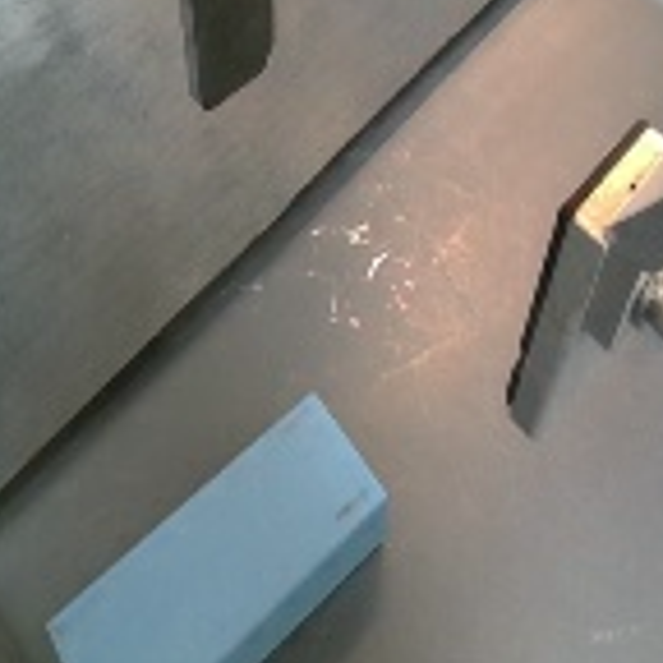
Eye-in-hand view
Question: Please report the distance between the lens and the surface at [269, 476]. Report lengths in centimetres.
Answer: The camera is 23.2 cm from the surface at [269, 476].

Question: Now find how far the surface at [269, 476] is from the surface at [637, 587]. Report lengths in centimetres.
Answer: Looks like 12.6 cm.

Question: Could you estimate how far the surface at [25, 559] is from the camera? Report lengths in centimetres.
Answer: Maybe 24.7 cm.

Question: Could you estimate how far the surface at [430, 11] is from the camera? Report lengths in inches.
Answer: Roughly 14.1 in.

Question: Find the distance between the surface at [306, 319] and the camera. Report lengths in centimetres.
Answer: That's 29.5 cm.

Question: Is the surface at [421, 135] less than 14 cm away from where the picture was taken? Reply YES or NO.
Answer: NO

